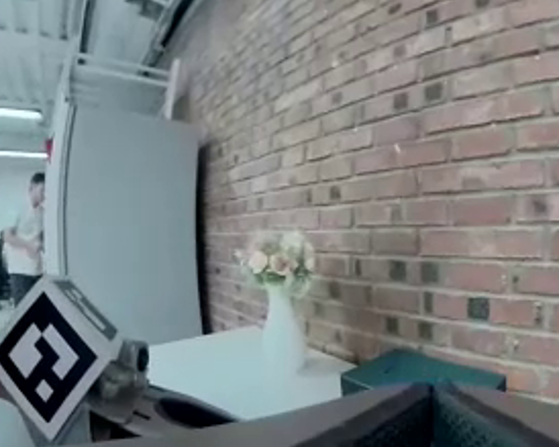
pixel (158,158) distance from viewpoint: 137.0 cm
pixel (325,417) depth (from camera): 7.7 cm
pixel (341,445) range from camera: 6.2 cm
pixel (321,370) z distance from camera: 70.1 cm
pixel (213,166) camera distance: 149.2 cm
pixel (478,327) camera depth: 44.1 cm
